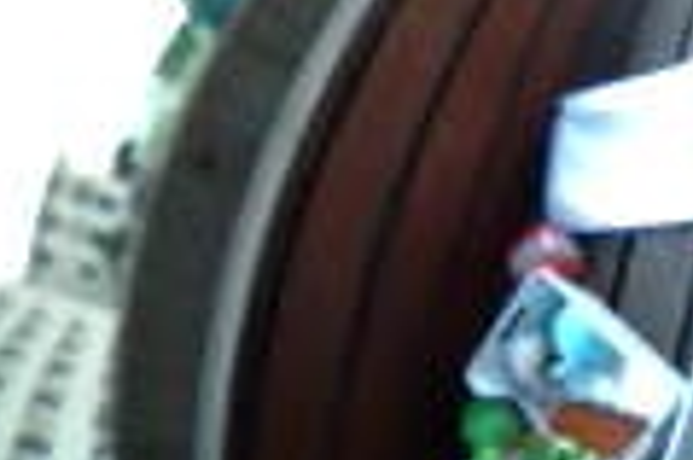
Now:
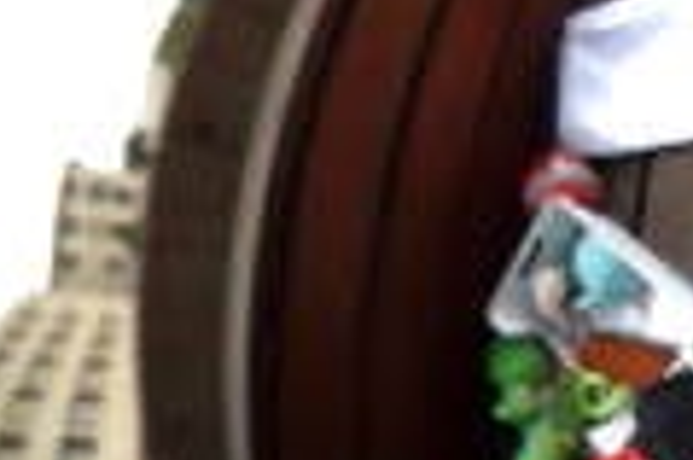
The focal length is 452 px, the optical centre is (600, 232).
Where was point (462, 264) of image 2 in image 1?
[449, 312]
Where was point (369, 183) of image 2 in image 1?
[364, 235]
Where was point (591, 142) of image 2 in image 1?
[576, 219]
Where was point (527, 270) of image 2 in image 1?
[507, 335]
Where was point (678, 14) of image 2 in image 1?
[665, 105]
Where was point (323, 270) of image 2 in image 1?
[310, 314]
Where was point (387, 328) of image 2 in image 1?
[366, 378]
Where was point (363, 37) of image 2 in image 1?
[373, 95]
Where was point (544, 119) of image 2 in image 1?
[534, 189]
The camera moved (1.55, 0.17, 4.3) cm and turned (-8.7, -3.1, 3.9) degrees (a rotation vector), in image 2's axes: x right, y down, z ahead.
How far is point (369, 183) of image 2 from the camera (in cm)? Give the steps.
Same point in image 1: (364, 235)
Lens distortion: too large to triangulate
Depth by eye ≈ 76.5 cm
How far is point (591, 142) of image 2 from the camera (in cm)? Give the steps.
Same point in image 1: (576, 219)
Lens distortion: small
Corrected for the turn = (576, 219) rotated by (8.7, 3.1, -3.9) degrees = (597, 150)
Disparity in y = 150 − 142 = 8 px, too small to triangulate
Depth by eye ≈ 88.5 cm
